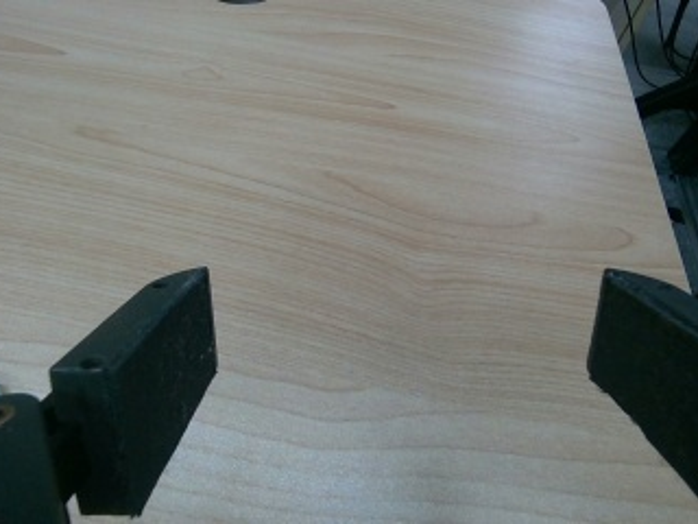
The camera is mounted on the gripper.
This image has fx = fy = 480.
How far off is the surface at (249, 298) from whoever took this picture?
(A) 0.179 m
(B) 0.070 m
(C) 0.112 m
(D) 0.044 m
A
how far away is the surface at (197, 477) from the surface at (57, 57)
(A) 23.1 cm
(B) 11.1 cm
A
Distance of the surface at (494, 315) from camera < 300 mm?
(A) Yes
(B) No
A
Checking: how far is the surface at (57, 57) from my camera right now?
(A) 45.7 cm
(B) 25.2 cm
B
